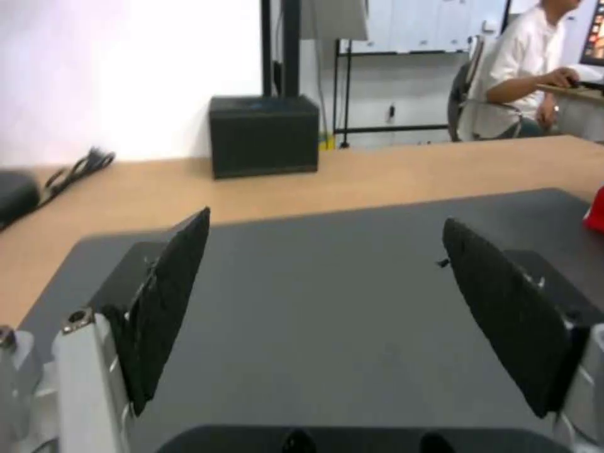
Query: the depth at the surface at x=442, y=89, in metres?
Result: Approx. 3.12 m
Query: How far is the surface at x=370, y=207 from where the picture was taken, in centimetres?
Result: Approx. 47 cm
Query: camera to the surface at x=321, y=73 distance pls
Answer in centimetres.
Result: Approx. 278 cm
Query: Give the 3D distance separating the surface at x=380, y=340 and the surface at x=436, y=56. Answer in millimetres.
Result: Approx. 3268 mm
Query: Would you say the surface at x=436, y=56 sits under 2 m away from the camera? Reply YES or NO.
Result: NO
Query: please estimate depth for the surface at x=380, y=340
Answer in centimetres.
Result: Approx. 28 cm
